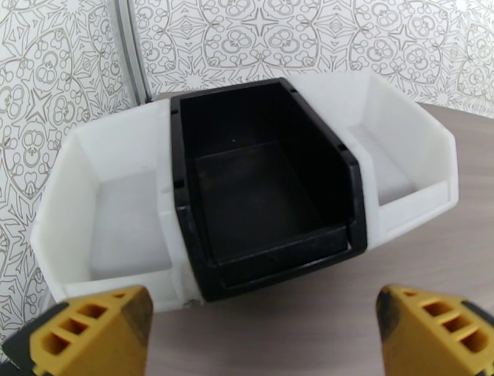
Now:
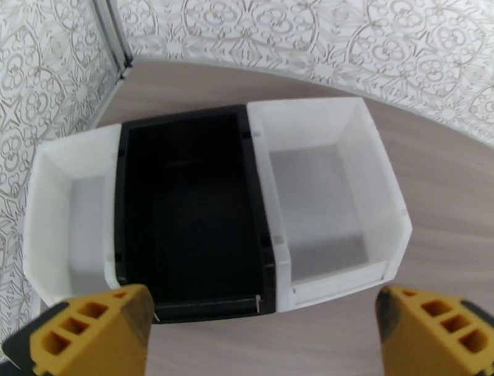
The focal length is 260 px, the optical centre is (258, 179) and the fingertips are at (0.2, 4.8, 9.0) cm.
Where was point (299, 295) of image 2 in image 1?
[387, 218]
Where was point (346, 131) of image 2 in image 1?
[369, 104]
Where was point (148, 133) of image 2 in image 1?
[198, 105]
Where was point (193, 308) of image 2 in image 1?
[274, 255]
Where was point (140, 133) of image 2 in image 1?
[191, 101]
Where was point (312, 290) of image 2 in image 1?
[397, 213]
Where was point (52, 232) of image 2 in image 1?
[74, 221]
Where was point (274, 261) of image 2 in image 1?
[357, 162]
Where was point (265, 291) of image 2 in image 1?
[356, 205]
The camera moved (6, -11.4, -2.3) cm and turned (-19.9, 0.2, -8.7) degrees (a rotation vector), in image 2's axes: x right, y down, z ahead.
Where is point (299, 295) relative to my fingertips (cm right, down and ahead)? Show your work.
Same point in image 1: (387, 218)
Lens distortion: small
Without the rotation = (387, 218) rotated by (19.9, -0.2, 8.7) degrees = (385, 146)
Shift in y = 146 - 295 = -149 px
Pixels from centre = 146 - 179 = -33 px
Depth = (focal length * move down - pixels from centre * move ahead) / shift = (260 * (-11.4) - (-33) * (-2.3)) / (-149) = (-2964 - 75.9) / (-149) = -3039.9 / (-149) = 20.4 cm
Right of the camera ~ 3.4 cm
Down from the camera ~ 10.0 cm
From the fingertips = (right, down, depth) - fingertips = (3.4, 10.0, 20.4) - (0.2, 4.8, 9.0) = (3.2, 5.2, 11.4) cm
Between the fingers? no
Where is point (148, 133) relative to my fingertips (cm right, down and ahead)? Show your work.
Same point in image 1: (198, 105)
Lens distortion: small
Without the rotation = (198, 105) rotated by (19.9, -0.2, 8.7) degrees = (207, -19)
Shift in y = -19 - 133 = -152 px
Pixels from centre = -19 - 179 = -198 px
Depth = (focal length * move down - pixels from centre * move ahead) / shift = (260 * (-11.4) - (-198) * (-2.3)) / (-152) = (-2964 - 455.4) / (-152) = -3419.4 / (-152) = 22.5 cm
Right of the camera ~ -10.4 cm
Down from the camera ~ -4.3 cm
From the fingertips = (right, down, depth) - fingertips = (-10.4, -4.3, 22.5) - (0.2, 4.8, 9.0) = (-10.6, -9.1, 13.5) cm
Between the fingers? no
